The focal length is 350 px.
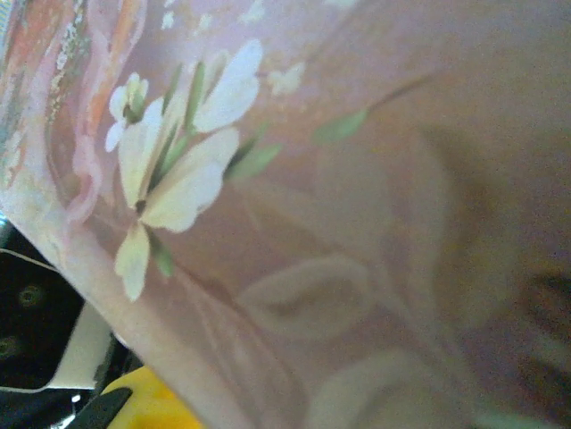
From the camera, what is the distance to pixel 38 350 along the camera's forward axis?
0.419 ft

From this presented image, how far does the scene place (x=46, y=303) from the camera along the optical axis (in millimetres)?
131

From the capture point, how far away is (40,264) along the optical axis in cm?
13.0

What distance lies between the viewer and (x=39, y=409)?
0.166 metres

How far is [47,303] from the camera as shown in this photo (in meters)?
0.131

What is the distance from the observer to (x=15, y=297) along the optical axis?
0.400 feet

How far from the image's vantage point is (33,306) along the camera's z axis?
0.416 feet

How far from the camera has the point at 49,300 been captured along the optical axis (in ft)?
0.432
